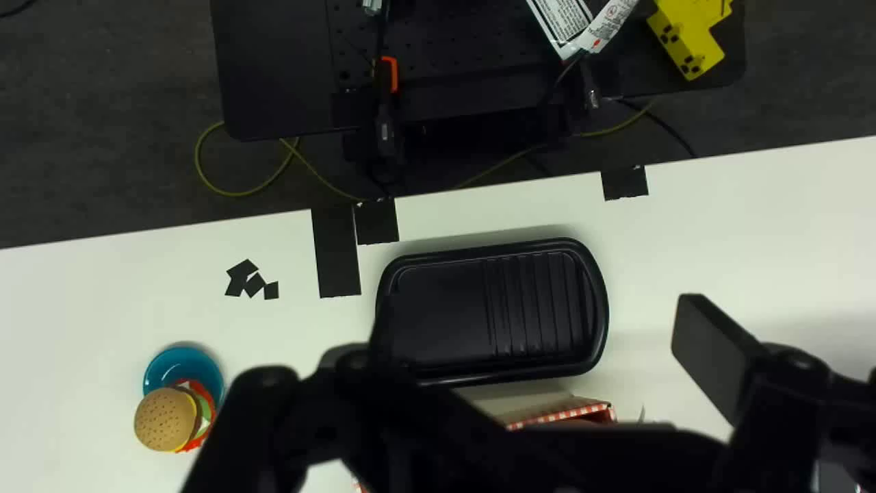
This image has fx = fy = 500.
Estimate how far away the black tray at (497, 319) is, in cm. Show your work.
Actual size ≈ 15.1 cm
Opposite edges: (482, 247), (495, 382)
Apparent size = √((495 - 482)² + (382 - 247)²) = 136 px
Distance = focal length × actual size / apparent size = 500 × 15.1 / 136 = 55.5 cm
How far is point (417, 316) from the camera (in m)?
0.590
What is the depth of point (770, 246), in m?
0.570
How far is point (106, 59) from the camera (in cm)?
144.0
